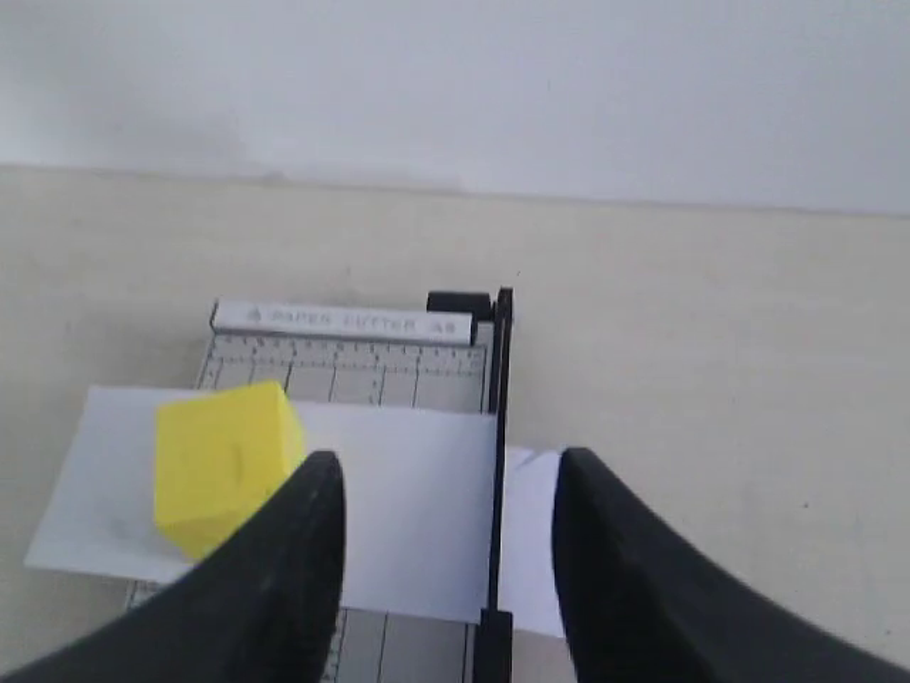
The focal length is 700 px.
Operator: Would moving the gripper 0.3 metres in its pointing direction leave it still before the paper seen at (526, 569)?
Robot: No.
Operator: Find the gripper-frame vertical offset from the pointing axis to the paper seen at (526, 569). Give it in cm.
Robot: The up/down move of the end effector in its own frame that lines it up with the paper seen at (526, 569) is 17.6 centimetres down.
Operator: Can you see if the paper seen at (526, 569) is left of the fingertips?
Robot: No.
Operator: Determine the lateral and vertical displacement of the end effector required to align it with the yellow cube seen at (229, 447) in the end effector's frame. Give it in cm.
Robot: Move 10.3 centimetres to the left and 10.4 centimetres down.
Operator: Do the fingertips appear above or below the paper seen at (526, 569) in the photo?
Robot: In the photo, the fingertips are above the paper seen at (526, 569).
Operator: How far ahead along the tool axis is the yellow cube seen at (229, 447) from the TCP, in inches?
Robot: Estimated 7.4 inches.
